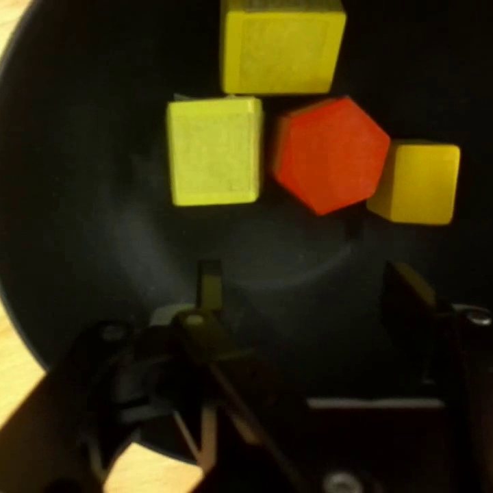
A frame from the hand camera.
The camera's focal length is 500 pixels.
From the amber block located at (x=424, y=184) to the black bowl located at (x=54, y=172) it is 12.4 centimetres.
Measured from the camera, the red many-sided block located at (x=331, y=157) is 16.9 centimetres away.
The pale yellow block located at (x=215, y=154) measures 3.1 centimetres across.
